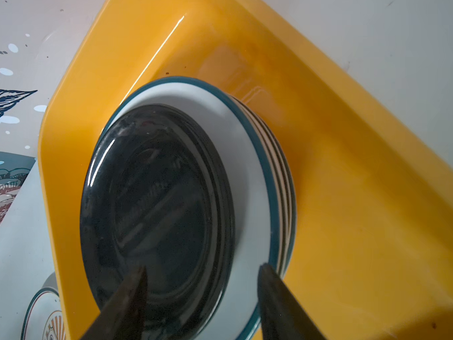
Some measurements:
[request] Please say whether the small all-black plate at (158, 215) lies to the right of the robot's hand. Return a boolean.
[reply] false
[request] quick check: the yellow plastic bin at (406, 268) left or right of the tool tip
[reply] right
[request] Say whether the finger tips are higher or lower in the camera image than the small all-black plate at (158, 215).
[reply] lower
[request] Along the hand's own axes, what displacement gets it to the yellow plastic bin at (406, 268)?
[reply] 11.2 centimetres to the right, 2.2 centimetres down and 1.8 centimetres forward
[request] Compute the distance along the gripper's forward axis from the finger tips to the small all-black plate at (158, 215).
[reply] 5.4 centimetres
